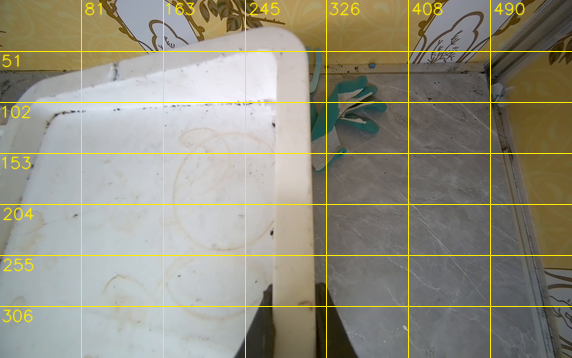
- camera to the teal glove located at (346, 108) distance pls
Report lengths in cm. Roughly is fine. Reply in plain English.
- 37 centimetres, roughly.
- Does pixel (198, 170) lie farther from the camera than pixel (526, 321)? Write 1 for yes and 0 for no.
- 0
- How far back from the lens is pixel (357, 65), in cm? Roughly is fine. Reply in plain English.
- Somewhere near 42 centimetres.
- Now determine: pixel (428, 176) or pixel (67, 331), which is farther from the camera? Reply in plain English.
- Pixel (428, 176) lies farther out.
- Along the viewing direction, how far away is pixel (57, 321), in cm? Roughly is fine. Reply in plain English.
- Somewhere near 12 centimetres.
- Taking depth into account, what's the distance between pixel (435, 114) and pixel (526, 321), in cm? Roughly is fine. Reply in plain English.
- roughly 33 centimetres
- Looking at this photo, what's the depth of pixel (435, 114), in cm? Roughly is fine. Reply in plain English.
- Somewhere near 38 centimetres.
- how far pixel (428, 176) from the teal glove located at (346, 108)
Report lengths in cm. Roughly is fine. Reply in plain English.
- Somewhere around 18 centimetres.
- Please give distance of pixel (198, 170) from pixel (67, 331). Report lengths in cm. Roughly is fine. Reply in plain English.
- About 12 centimetres apart.
